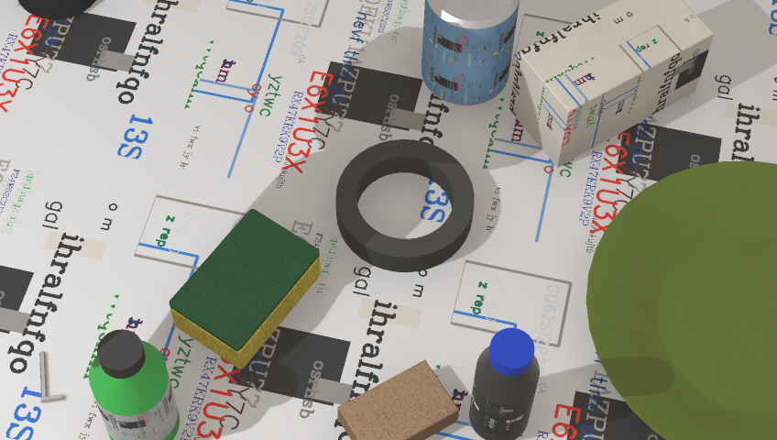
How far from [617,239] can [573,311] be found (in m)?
0.066

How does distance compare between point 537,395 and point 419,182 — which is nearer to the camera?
point 537,395

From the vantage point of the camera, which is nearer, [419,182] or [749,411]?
[749,411]

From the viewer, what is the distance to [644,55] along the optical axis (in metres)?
1.150

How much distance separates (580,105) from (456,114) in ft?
0.420

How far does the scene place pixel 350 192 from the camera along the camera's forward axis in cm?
114.6

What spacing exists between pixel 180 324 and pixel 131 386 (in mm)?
126

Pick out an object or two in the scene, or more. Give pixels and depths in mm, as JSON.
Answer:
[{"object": "sponge", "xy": [246, 288], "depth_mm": 1085}]

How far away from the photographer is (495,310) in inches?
44.15

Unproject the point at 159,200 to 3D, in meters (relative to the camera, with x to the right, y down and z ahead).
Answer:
(-0.182, -0.016, 1.168)

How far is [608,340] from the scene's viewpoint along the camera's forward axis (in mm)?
1087

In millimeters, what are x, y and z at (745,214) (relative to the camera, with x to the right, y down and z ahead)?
(282, -5, 1159)

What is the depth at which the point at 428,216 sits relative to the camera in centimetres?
116.4

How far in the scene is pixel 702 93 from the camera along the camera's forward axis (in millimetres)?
1230

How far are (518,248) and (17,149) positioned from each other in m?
0.412

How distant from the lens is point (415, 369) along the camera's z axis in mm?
1070

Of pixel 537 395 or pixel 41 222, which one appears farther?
pixel 41 222

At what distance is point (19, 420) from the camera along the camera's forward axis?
1.069 meters
